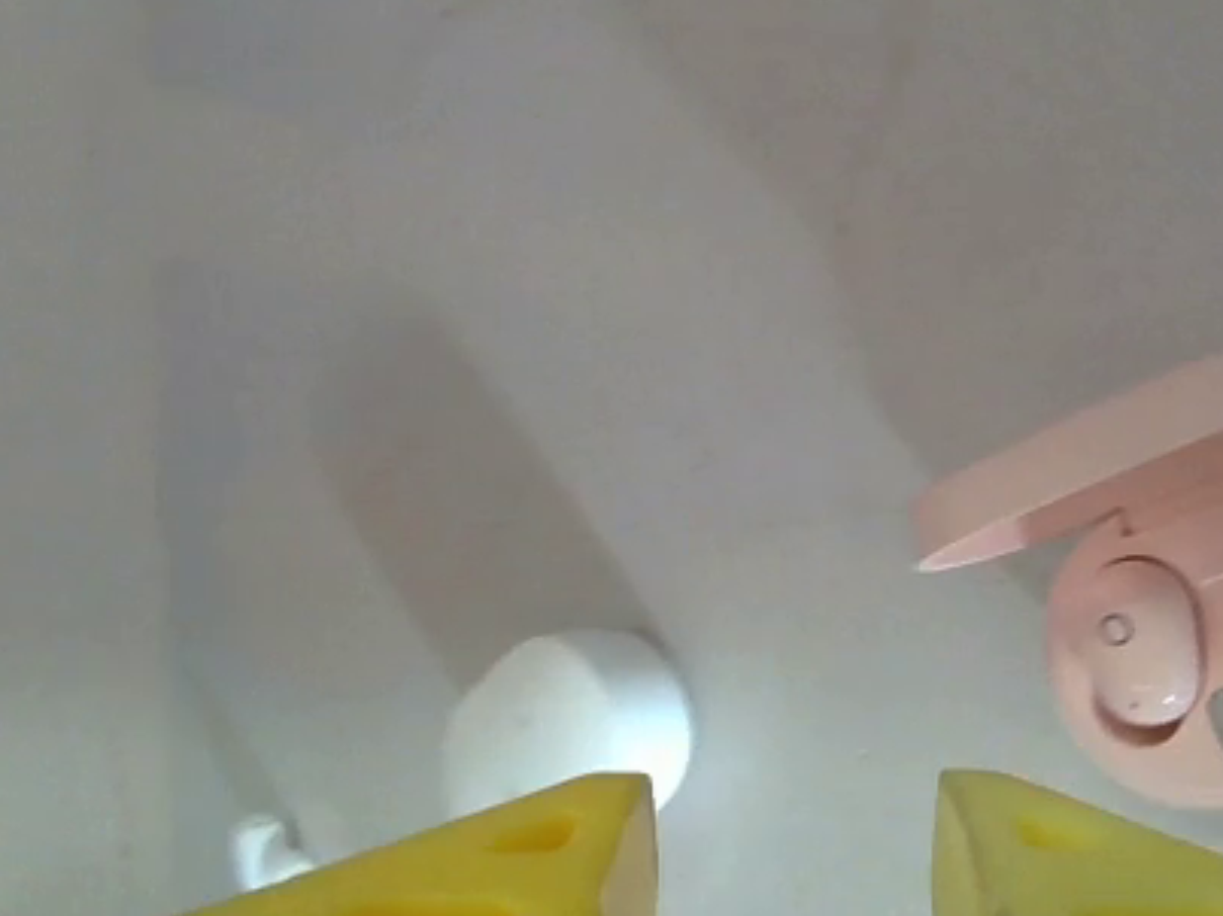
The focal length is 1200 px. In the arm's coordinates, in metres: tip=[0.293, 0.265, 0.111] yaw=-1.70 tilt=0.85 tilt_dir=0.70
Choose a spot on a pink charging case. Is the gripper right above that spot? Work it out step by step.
Pink charging case: pixel (1182, 498)
Going straight down, the gripper lands at: (1188, 703)
Error right in the image ≈ 0.000 m
Error up in the image ≈ 0.026 m
Image right, in the arm's axes = (cos(yaw), sin(yaw)) = (cos(-1.70), sin(-1.70)) = (-0.129, -0.992)
Image up, in the arm's axes = (-sin(yaw), cos(yaw)) = (0.992, -0.129)
Move = error right · image right + error up · image up = 0.000 · (-0.129, -0.992) + 0.026 · (0.992, -0.129) = (0.026, -0.003) m
Target = tip + move = (0.293, 0.265) + (0.026, -0.003) = (0.319, 0.262) m
Distance to move = √(0.026² + (-0.003)²) = 0.026 m
Lined up (within 0.02 m)? 0.026 ≥ 0.02, so no
